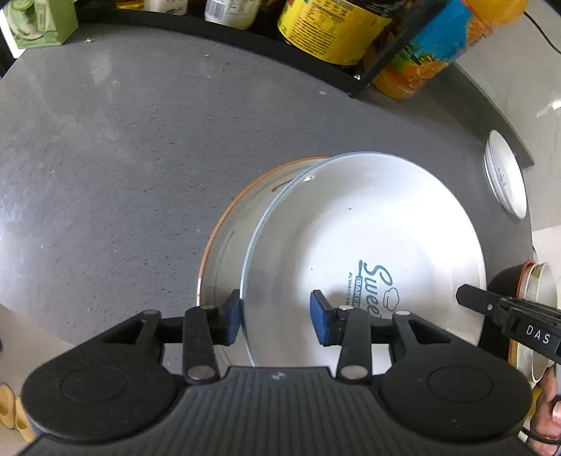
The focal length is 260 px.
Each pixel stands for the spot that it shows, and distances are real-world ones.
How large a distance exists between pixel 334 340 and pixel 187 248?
4.72 inches

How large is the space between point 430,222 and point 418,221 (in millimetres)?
11

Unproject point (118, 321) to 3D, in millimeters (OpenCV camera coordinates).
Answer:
(-112, 62, 151)

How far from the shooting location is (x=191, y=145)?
0.625ft

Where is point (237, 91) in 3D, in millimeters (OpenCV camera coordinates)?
(-36, -131, 213)

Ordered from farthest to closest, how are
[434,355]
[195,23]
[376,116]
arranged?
[376,116] > [195,23] > [434,355]

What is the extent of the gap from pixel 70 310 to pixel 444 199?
0.986ft

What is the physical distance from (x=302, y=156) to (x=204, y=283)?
14.0 cm

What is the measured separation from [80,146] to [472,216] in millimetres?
470

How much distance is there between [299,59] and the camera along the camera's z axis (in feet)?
0.737

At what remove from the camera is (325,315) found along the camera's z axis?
11.1 centimetres

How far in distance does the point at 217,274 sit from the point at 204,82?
0.576 feet

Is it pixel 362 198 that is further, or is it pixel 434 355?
pixel 362 198

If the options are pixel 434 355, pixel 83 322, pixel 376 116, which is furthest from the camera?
pixel 376 116

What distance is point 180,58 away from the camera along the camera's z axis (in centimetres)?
20.1

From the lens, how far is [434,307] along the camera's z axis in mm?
191

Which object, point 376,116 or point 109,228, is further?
point 376,116

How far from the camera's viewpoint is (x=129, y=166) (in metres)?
0.172

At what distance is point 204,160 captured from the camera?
0.192 meters

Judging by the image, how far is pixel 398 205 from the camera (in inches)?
7.57

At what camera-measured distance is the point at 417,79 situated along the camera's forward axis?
0.234 metres

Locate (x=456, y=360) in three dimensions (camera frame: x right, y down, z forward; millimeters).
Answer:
(53, 37, 57)

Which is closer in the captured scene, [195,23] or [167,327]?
[167,327]
